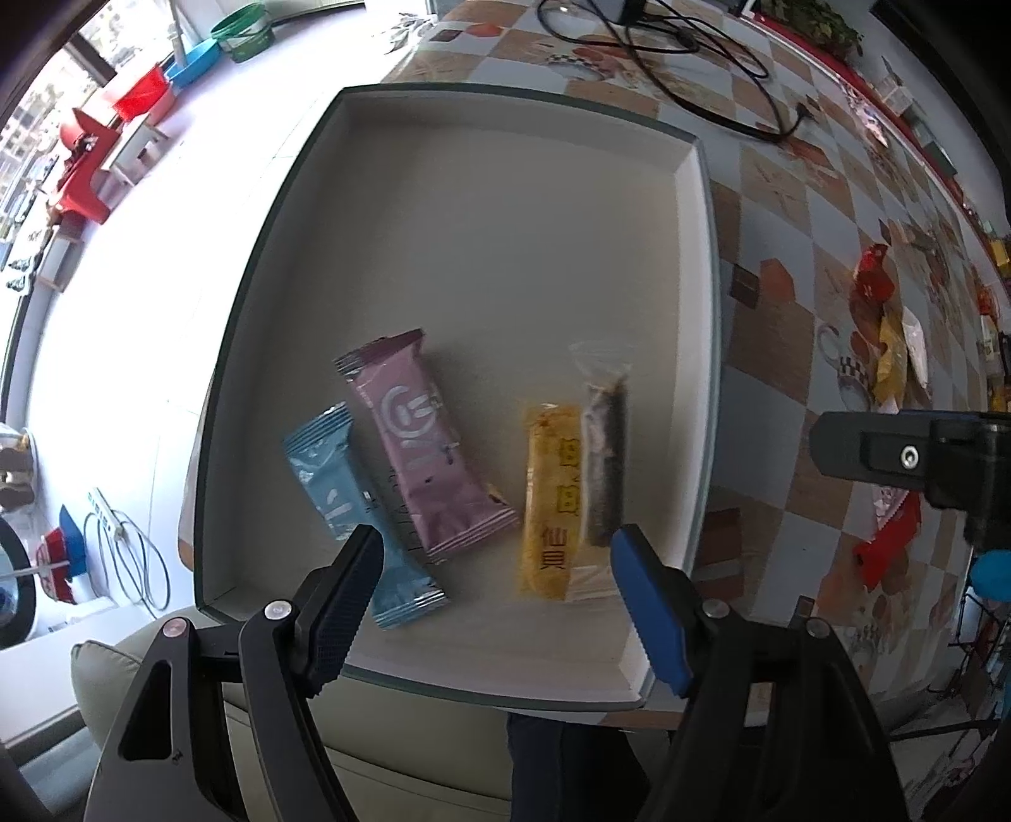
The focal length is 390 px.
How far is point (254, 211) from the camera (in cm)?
75.6
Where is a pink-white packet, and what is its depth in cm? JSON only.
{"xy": [454, 509], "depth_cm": 15.0}
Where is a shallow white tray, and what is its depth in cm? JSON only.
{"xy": [514, 224], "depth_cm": 17.2}
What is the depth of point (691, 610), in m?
0.071
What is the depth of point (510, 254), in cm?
17.1
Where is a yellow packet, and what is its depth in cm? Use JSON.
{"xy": [553, 452], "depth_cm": 14.9}
